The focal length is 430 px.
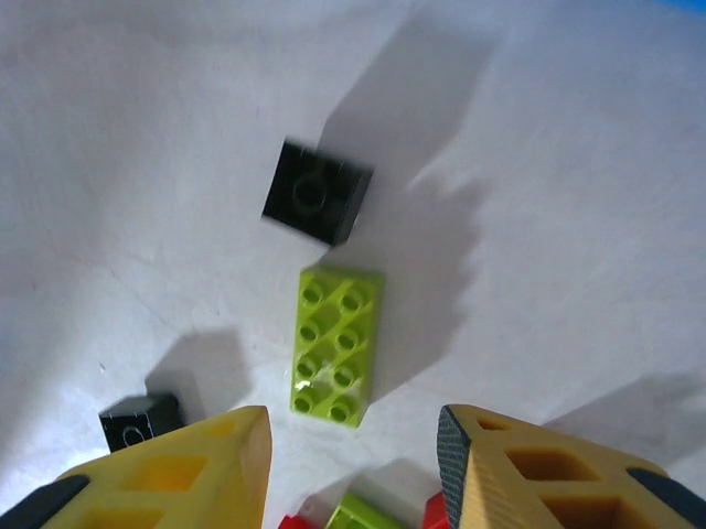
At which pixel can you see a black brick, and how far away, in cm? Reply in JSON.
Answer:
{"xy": [317, 207], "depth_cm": 16.3}

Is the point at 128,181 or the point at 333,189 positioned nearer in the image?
the point at 333,189

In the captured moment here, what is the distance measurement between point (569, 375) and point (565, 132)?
9.3 cm

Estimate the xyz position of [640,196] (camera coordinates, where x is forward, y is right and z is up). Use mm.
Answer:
(151, 103, 24)

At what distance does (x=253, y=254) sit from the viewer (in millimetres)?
200

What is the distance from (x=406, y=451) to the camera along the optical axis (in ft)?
0.65

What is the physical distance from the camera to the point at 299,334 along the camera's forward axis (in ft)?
0.57

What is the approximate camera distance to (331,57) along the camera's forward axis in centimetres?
17.2

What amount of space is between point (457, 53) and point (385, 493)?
19.3cm

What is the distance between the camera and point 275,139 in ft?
0.61

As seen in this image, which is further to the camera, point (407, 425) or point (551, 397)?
point (407, 425)

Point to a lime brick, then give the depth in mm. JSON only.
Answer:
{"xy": [338, 344], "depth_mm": 170}

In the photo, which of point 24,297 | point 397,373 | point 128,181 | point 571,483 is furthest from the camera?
point 24,297

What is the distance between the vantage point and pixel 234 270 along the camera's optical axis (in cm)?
20.4

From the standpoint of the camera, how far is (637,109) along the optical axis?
0.15 meters

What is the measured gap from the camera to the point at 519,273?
16.8 cm

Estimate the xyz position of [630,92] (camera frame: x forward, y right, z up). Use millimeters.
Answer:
(146, 96, 59)

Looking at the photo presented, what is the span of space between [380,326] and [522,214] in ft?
0.24
